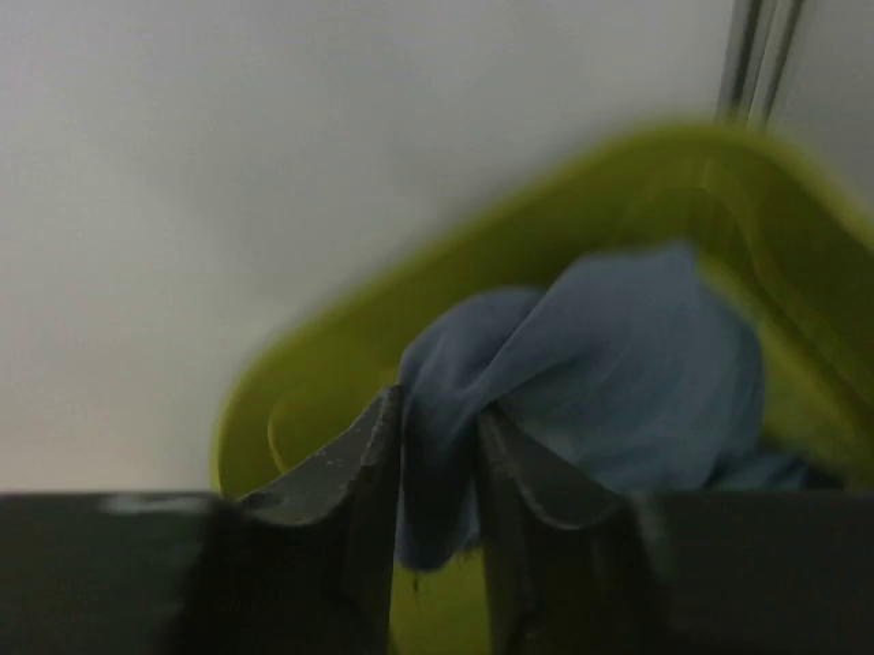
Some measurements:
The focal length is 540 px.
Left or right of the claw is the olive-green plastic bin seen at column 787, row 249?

right

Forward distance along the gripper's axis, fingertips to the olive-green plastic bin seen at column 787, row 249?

about 0.164 metres

